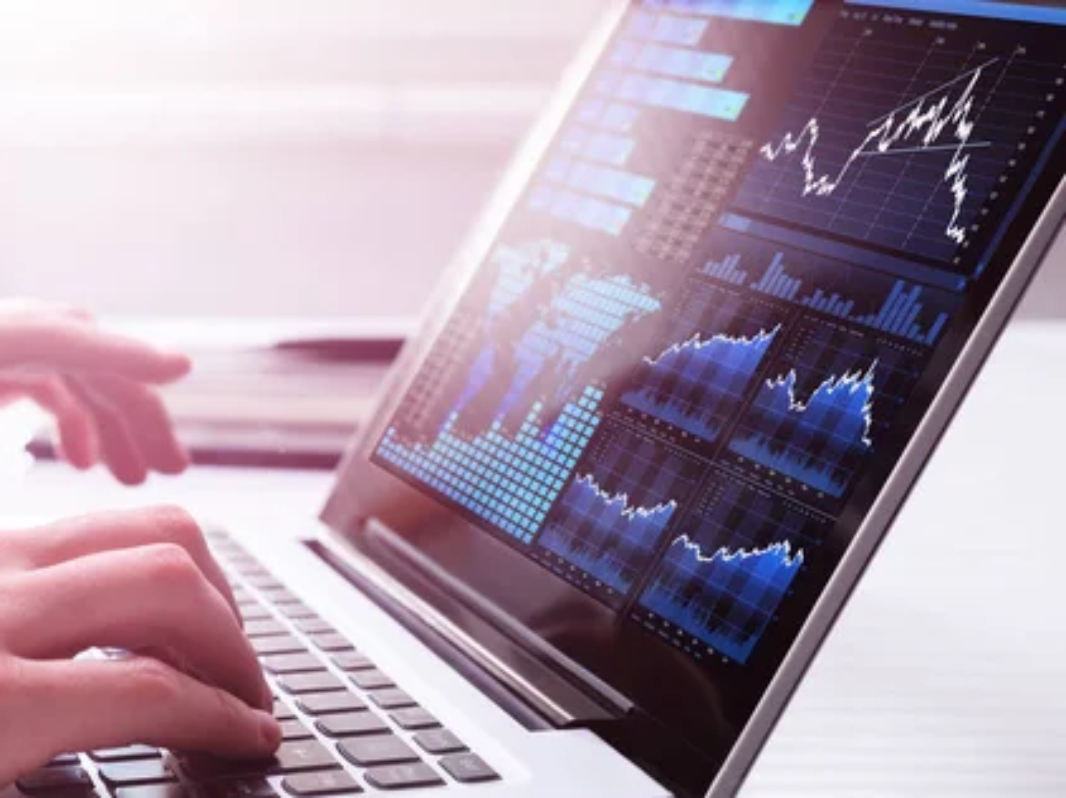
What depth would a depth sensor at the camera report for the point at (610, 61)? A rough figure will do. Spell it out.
Twenty-nine inches
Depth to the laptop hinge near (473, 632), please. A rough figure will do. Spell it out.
Twenty-six inches
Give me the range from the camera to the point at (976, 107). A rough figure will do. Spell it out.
Twenty-three inches
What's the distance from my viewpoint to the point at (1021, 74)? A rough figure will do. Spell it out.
Twenty-two inches
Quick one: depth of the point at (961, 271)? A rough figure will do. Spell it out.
Twenty-two inches
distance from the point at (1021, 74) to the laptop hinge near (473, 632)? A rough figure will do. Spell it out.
Eight inches
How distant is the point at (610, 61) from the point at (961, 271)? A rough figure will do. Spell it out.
Nine inches
